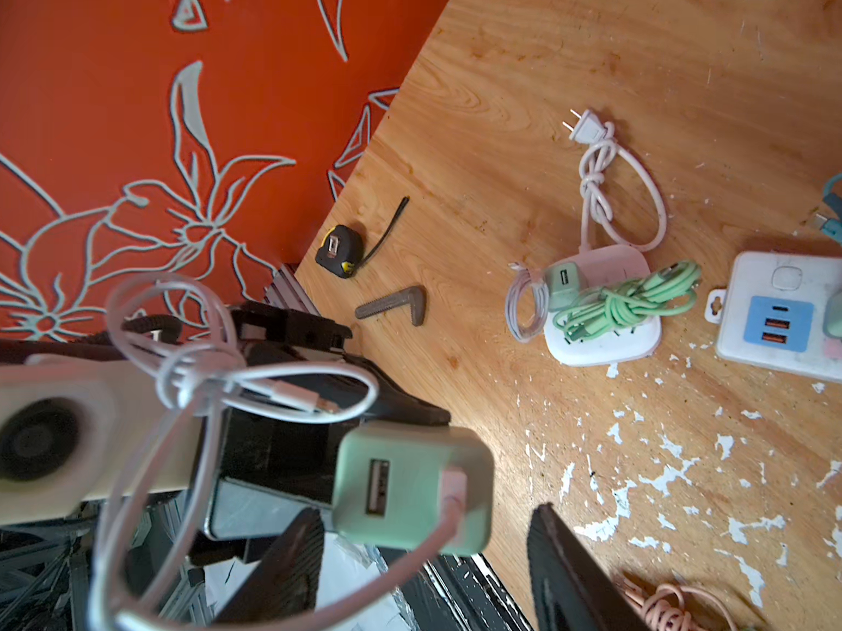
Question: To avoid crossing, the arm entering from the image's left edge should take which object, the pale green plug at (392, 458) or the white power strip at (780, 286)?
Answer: the pale green plug

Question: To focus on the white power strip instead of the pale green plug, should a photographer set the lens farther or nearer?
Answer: farther

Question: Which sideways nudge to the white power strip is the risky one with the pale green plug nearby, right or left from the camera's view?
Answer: left

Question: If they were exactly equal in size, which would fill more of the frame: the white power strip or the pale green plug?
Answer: the pale green plug

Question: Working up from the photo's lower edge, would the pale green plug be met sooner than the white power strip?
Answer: yes

